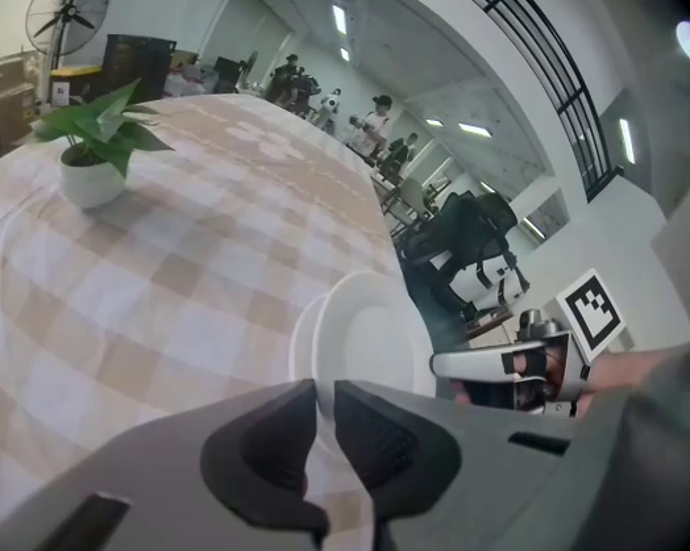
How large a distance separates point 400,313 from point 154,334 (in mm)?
178

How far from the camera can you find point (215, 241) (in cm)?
14.8

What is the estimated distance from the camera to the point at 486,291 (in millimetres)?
2317

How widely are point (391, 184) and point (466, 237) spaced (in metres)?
1.627

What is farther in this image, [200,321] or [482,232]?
[482,232]

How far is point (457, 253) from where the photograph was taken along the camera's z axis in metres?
1.342

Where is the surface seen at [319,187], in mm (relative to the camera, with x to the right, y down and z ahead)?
(-46, -167, 352)

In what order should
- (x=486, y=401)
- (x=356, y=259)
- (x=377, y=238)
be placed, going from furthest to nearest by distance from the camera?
(x=377, y=238)
(x=356, y=259)
(x=486, y=401)

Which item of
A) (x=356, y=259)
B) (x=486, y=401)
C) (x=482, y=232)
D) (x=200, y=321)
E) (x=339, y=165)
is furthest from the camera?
(x=482, y=232)

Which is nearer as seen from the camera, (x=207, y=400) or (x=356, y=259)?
(x=207, y=400)

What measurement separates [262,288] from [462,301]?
2725 millimetres

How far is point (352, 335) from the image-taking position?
5.28 inches

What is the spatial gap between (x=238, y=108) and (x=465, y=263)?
5.241 ft

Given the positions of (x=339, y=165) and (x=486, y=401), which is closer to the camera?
(x=486, y=401)

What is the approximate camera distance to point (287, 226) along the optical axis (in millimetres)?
223

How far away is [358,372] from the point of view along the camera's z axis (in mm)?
131

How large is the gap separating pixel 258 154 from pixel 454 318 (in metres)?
2.770

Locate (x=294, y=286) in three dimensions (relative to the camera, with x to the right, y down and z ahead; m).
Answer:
(-0.047, 0.010, 0.177)

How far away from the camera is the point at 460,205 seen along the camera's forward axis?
49.07 inches

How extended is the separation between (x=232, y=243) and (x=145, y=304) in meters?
0.089

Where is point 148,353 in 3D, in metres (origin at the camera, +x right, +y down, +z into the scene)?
(-0.111, 0.044, 0.075)

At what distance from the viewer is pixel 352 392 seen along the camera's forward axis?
8.2cm

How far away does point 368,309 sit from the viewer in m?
0.145
